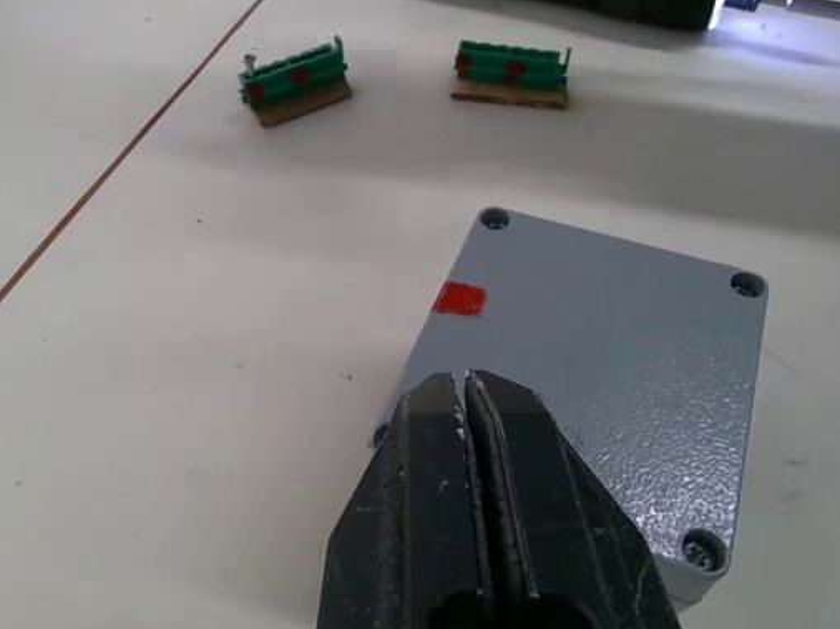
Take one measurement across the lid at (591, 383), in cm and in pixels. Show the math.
True size ≈ 7.2 cm
Edge pixels: (431, 309), (746, 455)
Size in the image = √((746 - 431)² + (455 - 309)²) = 347 px
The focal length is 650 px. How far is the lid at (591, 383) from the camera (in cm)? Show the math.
Distance from the camera = focal length · true size / size in the image = 650 · 7.2 / 347 = 13.5 cm
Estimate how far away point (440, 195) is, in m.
0.249
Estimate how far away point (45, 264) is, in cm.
23.7
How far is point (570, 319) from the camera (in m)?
0.149
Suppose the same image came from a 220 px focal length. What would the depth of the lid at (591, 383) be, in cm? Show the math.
Distance from the camera = focal length · true size / size in the image = 220 · 7.2 / 347 = 4.6 cm
